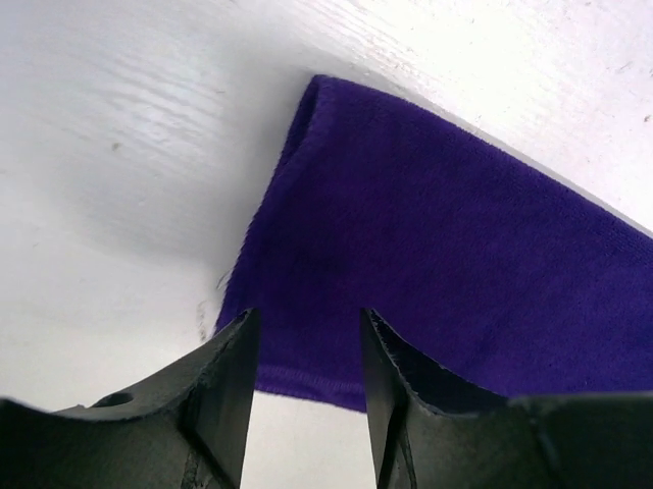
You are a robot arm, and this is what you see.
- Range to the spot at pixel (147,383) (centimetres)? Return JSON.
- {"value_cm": 8.5}
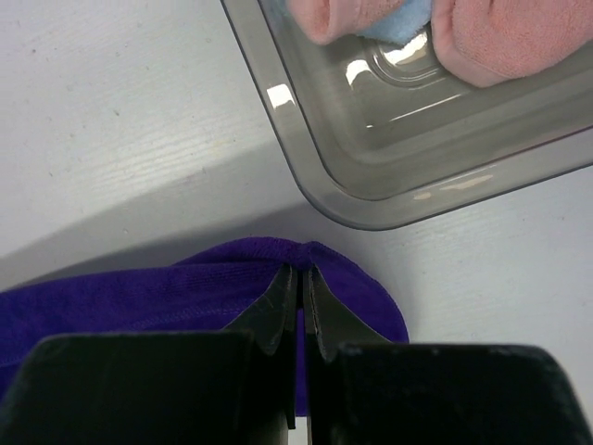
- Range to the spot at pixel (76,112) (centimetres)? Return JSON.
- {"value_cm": 27.7}
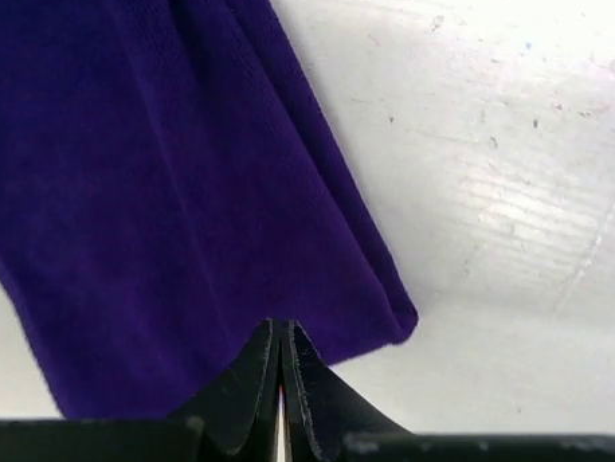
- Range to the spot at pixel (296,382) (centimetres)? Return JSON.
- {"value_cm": 9.5}
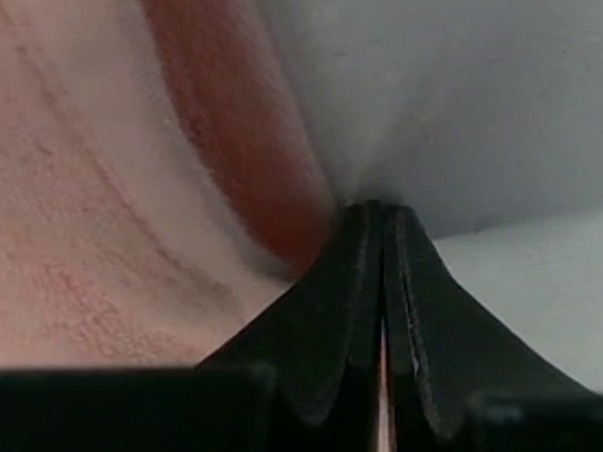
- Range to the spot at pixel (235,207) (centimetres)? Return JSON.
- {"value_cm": 14.3}
